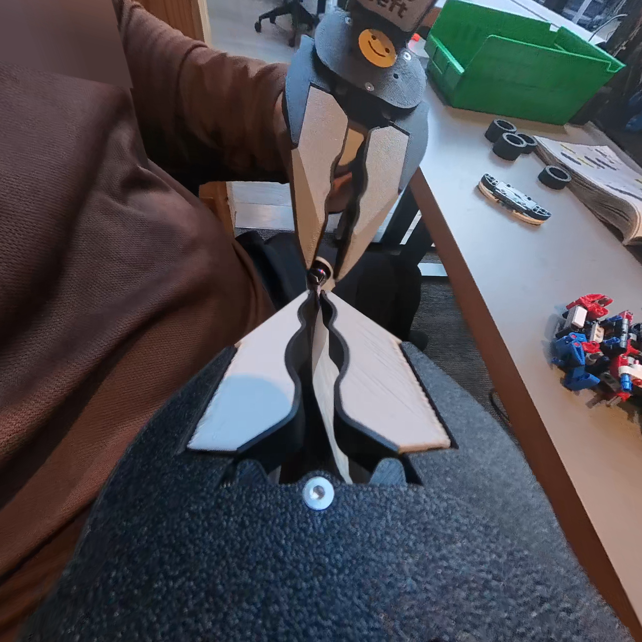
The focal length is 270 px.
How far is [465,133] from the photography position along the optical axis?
1.550 ft

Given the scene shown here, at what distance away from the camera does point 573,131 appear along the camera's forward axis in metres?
0.559

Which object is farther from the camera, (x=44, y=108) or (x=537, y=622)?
(x=44, y=108)

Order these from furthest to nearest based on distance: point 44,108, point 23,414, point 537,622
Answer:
point 44,108
point 23,414
point 537,622

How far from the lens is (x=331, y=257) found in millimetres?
172

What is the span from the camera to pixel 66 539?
0.111m

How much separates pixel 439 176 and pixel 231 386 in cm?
42.7

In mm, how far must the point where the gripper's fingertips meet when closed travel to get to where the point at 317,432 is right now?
85

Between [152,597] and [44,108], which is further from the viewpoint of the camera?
[44,108]

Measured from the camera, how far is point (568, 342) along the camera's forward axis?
240 millimetres

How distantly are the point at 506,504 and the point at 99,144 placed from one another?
0.725ft

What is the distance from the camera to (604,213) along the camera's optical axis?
392 mm

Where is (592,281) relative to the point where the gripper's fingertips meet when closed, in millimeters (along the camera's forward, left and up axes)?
(170, -325, 33)

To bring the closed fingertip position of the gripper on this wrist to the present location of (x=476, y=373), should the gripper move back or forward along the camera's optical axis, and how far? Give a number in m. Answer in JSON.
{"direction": "forward", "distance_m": 0.877}

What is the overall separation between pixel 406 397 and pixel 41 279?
0.140 meters

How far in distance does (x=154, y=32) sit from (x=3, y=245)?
0.257m

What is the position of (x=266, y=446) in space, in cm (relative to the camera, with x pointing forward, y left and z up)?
(6.6, 1.3, -3.1)

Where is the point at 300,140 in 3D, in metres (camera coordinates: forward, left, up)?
(0.143, 0.011, 0.096)

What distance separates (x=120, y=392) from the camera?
0.123m

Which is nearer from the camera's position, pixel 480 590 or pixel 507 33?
pixel 480 590

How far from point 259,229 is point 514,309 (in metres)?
1.114

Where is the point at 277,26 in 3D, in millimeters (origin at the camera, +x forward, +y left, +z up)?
(2632, 430, 2873)

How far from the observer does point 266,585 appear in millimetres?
41

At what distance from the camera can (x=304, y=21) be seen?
267.3 centimetres

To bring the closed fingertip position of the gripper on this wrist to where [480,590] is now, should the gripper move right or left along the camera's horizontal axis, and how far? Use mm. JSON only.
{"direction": "right", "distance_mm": 24}

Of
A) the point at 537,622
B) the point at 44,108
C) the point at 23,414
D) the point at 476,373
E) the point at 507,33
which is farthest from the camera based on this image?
the point at 476,373

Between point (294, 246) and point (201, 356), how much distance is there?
279mm
